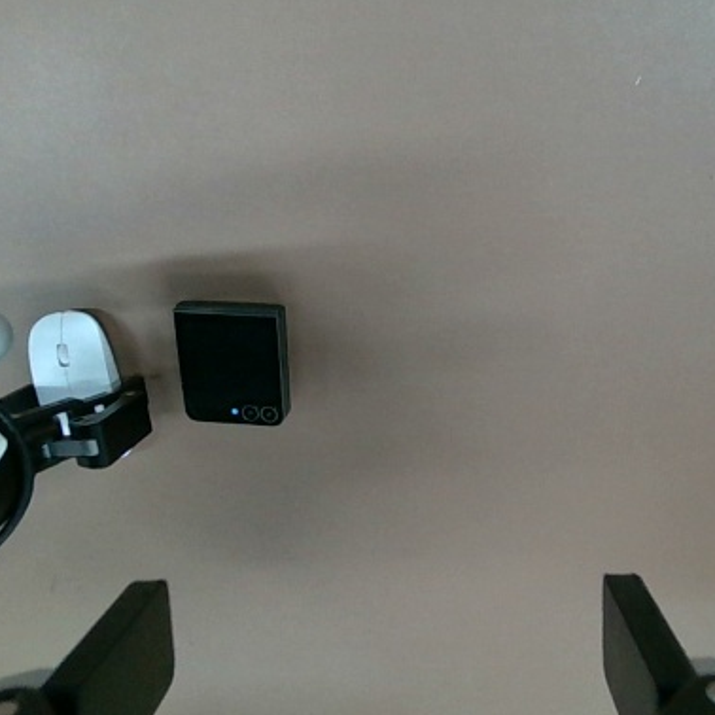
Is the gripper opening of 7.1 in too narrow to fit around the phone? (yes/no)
No
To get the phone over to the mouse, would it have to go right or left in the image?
Left
